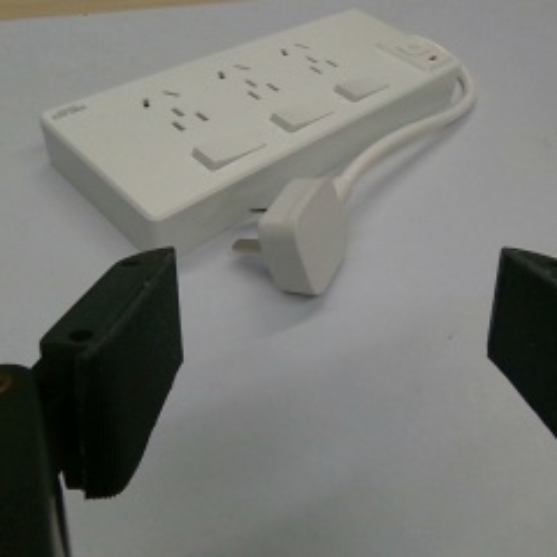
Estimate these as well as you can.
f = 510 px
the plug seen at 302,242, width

Maybe 4.2cm.

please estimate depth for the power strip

About 20.9cm.

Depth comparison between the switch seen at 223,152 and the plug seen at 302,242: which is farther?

The farther one is the switch.

